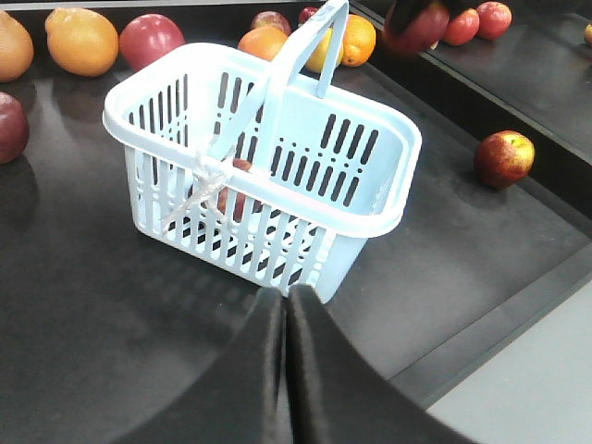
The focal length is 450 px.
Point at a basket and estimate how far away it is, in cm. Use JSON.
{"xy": [120, 103], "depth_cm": 40.4}
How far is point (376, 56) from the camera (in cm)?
92.1
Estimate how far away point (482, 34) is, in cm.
118.3
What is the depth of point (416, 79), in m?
0.86
